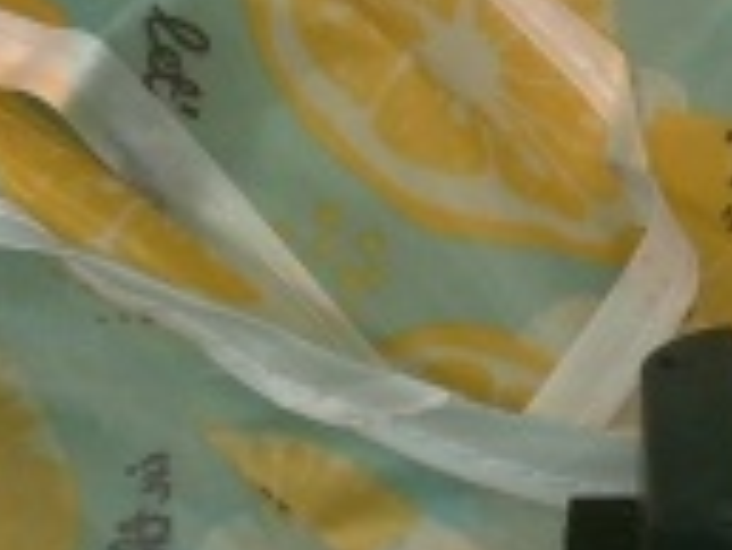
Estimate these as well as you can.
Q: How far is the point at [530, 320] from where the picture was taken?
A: 11 centimetres from the camera.
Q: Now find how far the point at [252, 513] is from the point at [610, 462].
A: About 3 centimetres apart.
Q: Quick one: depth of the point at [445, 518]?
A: 10 centimetres from the camera.
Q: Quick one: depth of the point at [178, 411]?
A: Roughly 11 centimetres from the viewpoint.
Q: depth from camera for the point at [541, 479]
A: The camera is 10 centimetres from the point at [541, 479].
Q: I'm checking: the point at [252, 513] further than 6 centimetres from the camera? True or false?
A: true
